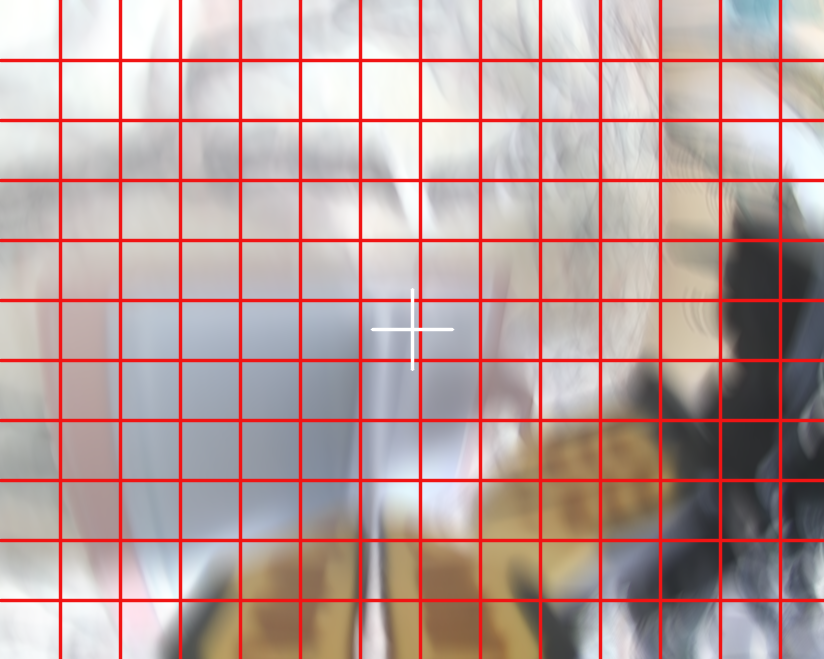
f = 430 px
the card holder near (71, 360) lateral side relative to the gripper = left
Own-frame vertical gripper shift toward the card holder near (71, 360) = up
